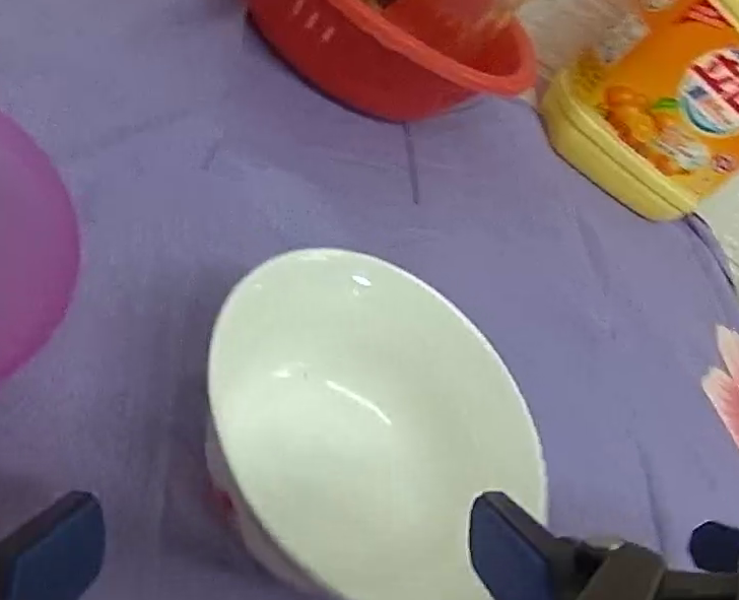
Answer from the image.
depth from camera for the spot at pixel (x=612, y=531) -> From where the picture was taken, the spot at pixel (x=612, y=531) is about 32.2 cm away.
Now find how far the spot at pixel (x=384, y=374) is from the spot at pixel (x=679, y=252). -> Straight-line distance, the spot at pixel (x=679, y=252) to the spot at pixel (x=384, y=374): 40.7 cm.
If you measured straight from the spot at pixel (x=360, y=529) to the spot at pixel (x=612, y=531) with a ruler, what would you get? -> The distance separating the spot at pixel (x=360, y=529) and the spot at pixel (x=612, y=531) is roughly 15.4 cm.
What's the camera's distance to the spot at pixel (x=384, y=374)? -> From the viewpoint of this photo, the spot at pixel (x=384, y=374) is 24.5 cm away.
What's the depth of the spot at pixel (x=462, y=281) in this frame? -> The camera sees the spot at pixel (x=462, y=281) at a depth of 35.7 cm.
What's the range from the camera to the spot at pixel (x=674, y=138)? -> The z-distance from the camera to the spot at pixel (x=674, y=138) is 49.0 cm.
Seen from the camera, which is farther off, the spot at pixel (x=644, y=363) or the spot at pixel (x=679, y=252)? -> Measured from the camera, the farther of the spot at pixel (x=644, y=363) and the spot at pixel (x=679, y=252) is the spot at pixel (x=679, y=252).
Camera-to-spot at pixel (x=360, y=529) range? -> The depth of the spot at pixel (x=360, y=529) is 22.4 cm.
